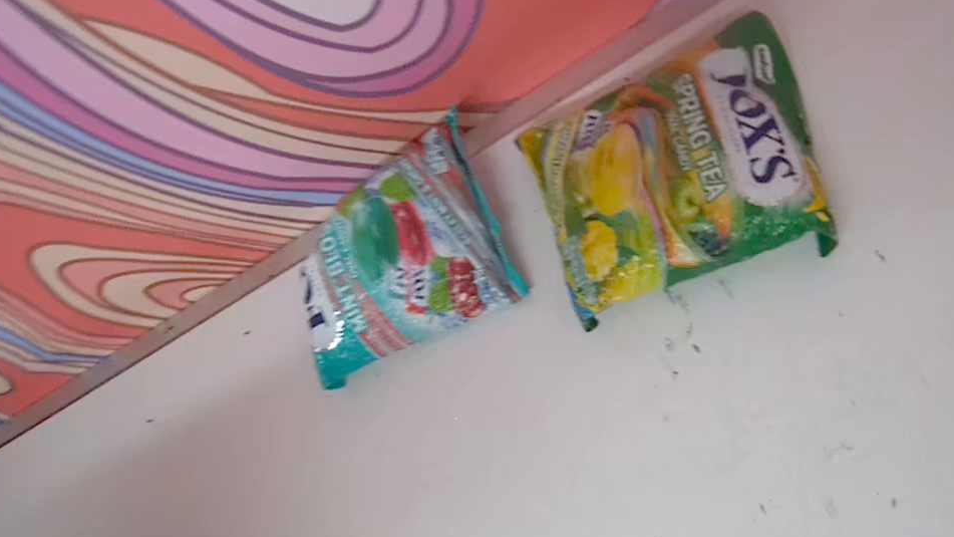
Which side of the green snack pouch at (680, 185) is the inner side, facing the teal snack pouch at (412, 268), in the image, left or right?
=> Left.
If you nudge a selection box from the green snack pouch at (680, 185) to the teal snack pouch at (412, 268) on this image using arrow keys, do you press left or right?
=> Left.
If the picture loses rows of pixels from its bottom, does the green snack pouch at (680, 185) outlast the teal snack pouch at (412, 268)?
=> Yes.
